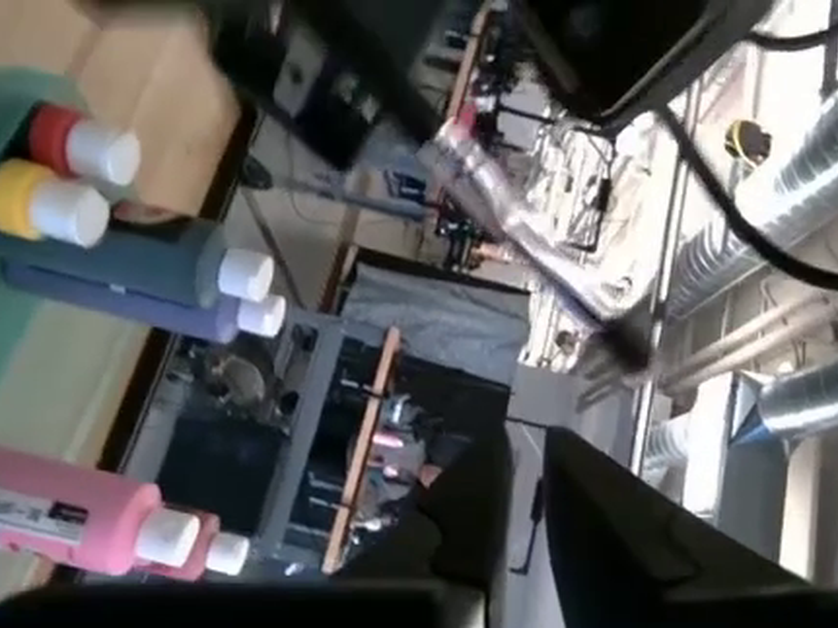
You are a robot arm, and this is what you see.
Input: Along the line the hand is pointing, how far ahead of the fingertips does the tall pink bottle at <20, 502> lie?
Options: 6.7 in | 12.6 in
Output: 6.7 in
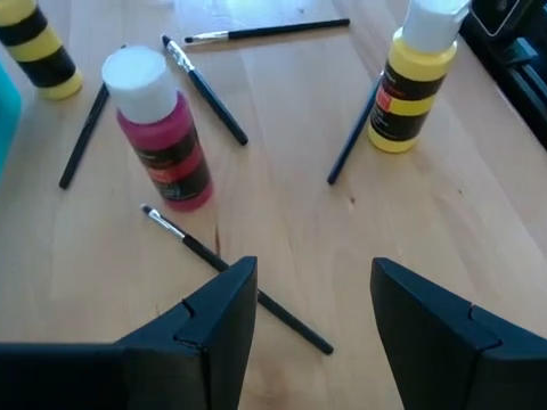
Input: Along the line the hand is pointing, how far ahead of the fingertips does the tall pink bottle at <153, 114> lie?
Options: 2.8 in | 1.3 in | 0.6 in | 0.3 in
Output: 2.8 in
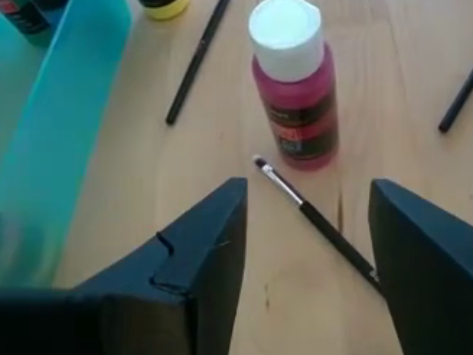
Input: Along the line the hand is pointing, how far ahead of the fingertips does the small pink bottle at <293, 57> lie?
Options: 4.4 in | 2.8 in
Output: 2.8 in
